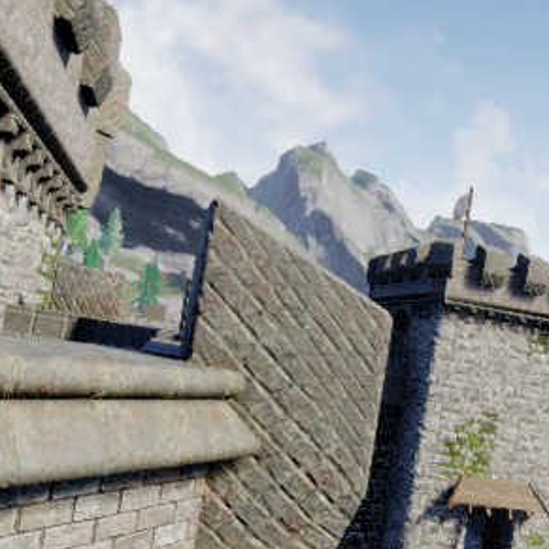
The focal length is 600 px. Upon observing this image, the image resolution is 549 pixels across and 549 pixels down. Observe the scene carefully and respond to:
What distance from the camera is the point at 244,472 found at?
3.54m

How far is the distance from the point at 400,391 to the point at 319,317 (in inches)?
1234

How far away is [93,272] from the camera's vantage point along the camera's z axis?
41.4 feet

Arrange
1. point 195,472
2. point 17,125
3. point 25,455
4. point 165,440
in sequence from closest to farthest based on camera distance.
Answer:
point 25,455
point 165,440
point 195,472
point 17,125

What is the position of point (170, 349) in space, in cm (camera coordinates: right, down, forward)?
(-72, 57, 432)

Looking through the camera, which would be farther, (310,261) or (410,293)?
(410,293)

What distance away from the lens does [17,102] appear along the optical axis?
988 cm

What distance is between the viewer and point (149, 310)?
35783mm

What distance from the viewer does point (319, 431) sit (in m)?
3.63

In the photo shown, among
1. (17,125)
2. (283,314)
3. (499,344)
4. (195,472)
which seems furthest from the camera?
(499,344)

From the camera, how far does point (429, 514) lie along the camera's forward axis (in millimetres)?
30698

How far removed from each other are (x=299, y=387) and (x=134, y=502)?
45.1 inches

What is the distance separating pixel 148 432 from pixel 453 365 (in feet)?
101

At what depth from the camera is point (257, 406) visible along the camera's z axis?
11.8ft

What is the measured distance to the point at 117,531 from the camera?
2987 mm

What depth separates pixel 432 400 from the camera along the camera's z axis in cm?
3120

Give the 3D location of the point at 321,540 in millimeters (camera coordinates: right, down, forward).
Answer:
(300, 1661, 3579)

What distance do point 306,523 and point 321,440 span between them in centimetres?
52

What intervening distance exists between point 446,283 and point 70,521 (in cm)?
3014

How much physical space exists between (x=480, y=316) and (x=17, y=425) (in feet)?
105

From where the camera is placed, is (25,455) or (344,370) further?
(344,370)

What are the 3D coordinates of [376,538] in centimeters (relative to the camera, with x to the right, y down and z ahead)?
(594, 1536, 3315)
